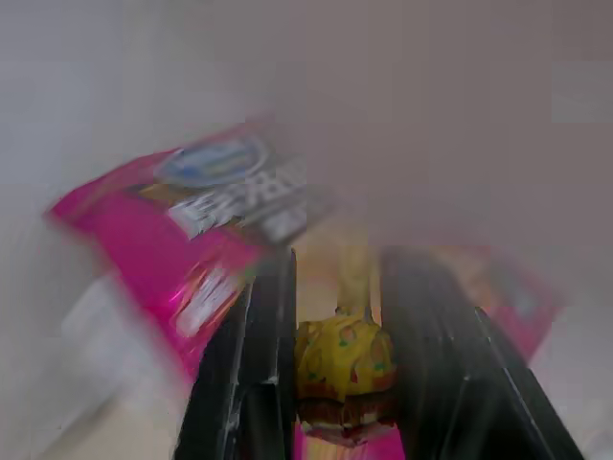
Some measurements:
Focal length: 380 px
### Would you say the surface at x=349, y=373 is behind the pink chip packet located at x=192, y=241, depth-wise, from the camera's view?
no

